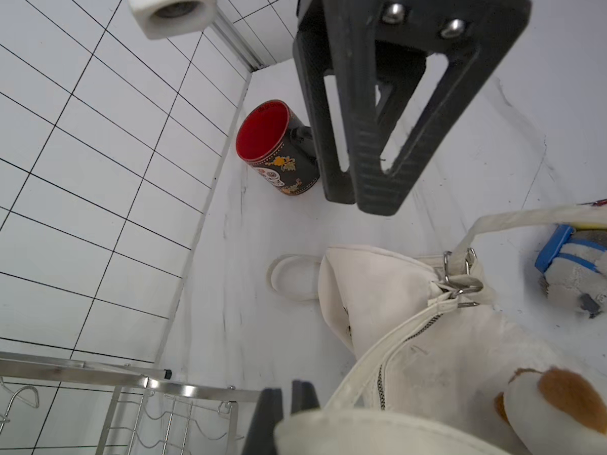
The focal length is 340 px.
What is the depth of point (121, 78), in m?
0.590
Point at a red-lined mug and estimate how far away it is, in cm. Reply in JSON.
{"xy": [272, 120], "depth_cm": 54.4}
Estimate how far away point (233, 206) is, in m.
0.626
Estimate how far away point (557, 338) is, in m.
0.308
